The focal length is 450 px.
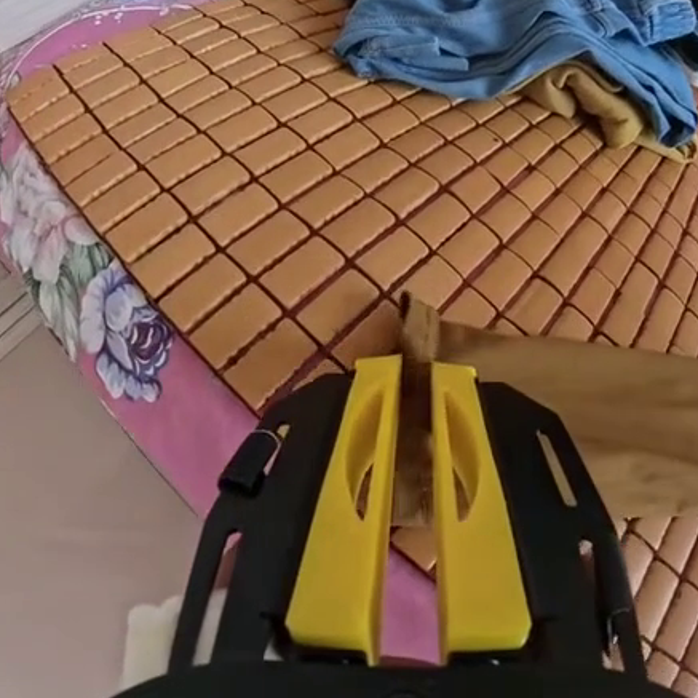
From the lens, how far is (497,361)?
210 millimetres

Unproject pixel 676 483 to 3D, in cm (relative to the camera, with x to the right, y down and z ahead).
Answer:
(17.0, 7.1, 18.8)

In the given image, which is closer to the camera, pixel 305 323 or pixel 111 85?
pixel 305 323

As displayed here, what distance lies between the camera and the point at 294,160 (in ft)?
0.80

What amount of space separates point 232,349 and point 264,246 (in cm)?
5.5

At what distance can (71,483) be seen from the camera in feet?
2.13

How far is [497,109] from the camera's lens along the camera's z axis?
0.30m

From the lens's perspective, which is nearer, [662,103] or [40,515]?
[662,103]

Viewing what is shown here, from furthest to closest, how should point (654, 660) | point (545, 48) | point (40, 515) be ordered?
point (40, 515)
point (545, 48)
point (654, 660)

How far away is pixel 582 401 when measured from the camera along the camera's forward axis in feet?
0.67

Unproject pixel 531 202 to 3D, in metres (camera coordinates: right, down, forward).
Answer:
(0.114, -0.095, 0.262)

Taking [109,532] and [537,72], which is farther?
[109,532]

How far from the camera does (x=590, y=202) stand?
27.6 centimetres

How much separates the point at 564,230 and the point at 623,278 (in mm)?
50

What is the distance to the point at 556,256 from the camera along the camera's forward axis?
245mm

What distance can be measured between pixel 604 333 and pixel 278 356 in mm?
179

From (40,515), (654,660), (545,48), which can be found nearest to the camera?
(654,660)

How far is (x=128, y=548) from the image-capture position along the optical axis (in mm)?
626

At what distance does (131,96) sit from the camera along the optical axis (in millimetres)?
247

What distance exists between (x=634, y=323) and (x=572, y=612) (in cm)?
23.2

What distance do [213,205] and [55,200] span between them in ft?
0.32

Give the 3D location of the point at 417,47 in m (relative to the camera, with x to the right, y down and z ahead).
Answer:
(0.038, -0.198, 0.254)
